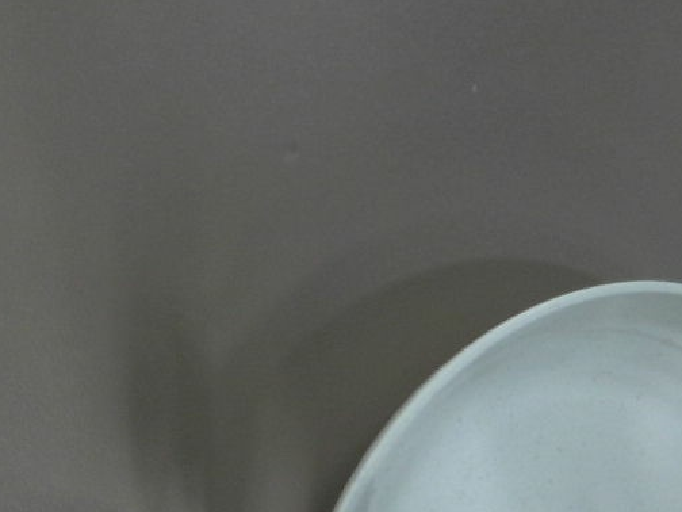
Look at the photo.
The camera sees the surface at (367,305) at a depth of 172mm.
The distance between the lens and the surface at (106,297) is 150mm.
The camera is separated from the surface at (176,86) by 155mm.
